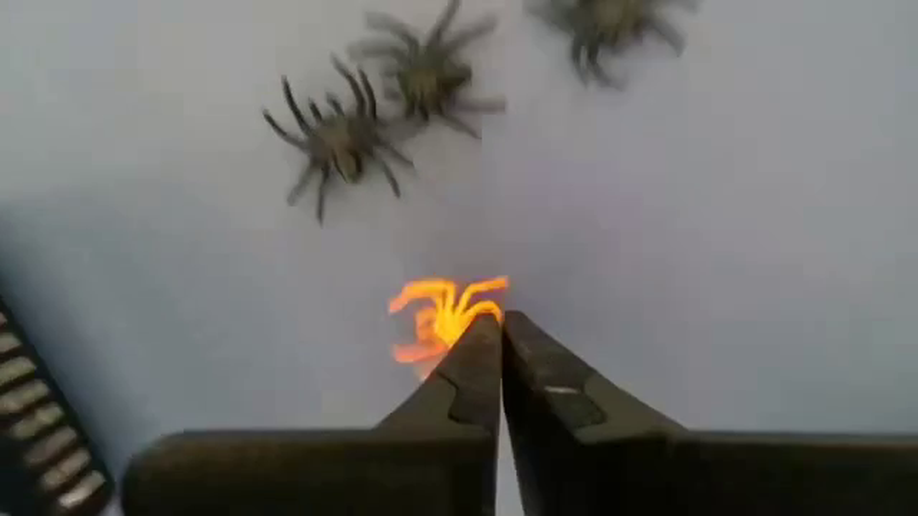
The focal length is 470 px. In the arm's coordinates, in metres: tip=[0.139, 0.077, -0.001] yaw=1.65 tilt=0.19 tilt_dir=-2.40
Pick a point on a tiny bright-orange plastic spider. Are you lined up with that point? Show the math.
Tiny bright-orange plastic spider: pixel (442, 318)
Going straight down, the gripper lands at: (503, 330)
Gap right in the image ≈ -0.015 m
Gap up in the image ≈ 0.002 m
Image right, in the arm's axes = (cos(yaw), sin(yaw)) = (cos(1.65), sin(1.65)) = (-0.079, 0.997)
Image up, in the arm's axes = (-sin(yaw), cos(yaw)) = (-0.997, -0.079)
Move = gap right × image right + gap up × image up = -0.015 × (-0.079, 0.997) + 0.002 × (-0.997, -0.079) = (-0.001, -0.015) m
Goal = tip + move = (0.139, 0.077) + (-0.001, -0.015) = (0.138, 0.062) m
Length of the move = √((-0.001)² + (-0.015)²) = 0.015 m
Lined up (within 0.02 m)? 0.015 < 0.02, so yes
